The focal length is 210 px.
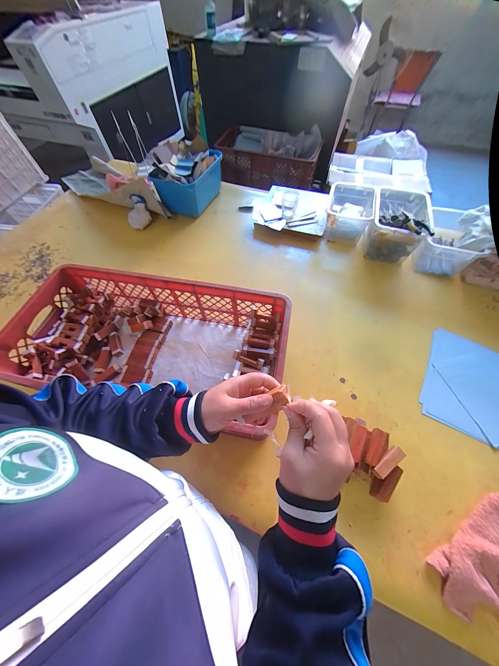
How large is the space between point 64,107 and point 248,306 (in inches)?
82.51

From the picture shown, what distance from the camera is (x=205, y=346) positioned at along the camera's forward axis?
2.112 feet

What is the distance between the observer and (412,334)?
2.206 ft

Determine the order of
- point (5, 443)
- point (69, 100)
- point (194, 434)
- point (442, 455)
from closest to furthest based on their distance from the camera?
1. point (5, 443)
2. point (194, 434)
3. point (442, 455)
4. point (69, 100)

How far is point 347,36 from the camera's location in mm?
1241

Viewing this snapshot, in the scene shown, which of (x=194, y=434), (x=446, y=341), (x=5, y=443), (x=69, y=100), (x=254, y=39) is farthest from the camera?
(x=69, y=100)

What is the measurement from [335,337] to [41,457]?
26.49 inches

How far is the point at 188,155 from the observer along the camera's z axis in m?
0.923

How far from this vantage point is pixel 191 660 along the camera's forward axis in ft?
0.427

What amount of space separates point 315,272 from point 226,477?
0.710 metres

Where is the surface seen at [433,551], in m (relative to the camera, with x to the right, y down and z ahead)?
(0.365, 0.432, 0.422)

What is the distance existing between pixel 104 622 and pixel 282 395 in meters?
0.201

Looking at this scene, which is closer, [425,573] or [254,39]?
[425,573]

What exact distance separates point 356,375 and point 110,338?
73.0 centimetres

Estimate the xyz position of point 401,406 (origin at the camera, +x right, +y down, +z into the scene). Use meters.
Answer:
(0.402, 0.195, 0.565)

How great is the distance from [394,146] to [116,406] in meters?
2.382

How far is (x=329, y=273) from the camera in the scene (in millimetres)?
803

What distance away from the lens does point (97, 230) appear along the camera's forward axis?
0.951m

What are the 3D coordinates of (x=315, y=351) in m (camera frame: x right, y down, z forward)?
(0.199, 0.056, 0.648)

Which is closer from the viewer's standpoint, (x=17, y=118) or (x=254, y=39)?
(x=254, y=39)

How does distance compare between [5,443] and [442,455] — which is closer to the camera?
[5,443]

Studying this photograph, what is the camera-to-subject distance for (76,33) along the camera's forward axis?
134.2 cm

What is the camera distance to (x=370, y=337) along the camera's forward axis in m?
0.671
